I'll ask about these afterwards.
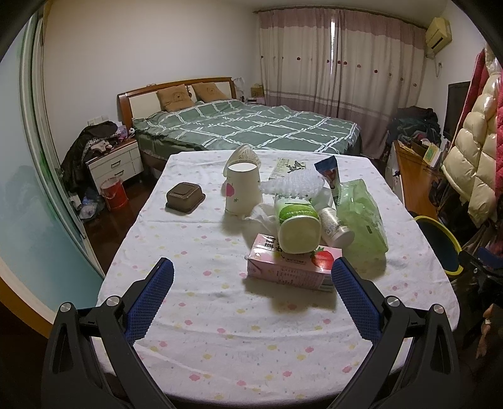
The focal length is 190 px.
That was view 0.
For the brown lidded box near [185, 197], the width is 3 inches.
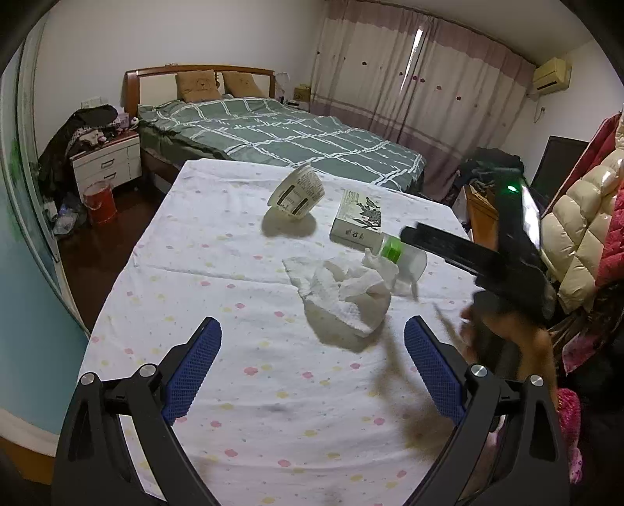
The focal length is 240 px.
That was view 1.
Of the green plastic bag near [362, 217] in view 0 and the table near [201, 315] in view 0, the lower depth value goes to the table.
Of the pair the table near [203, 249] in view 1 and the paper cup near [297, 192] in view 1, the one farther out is the paper cup.
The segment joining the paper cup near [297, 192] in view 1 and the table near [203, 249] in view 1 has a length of 6 inches.
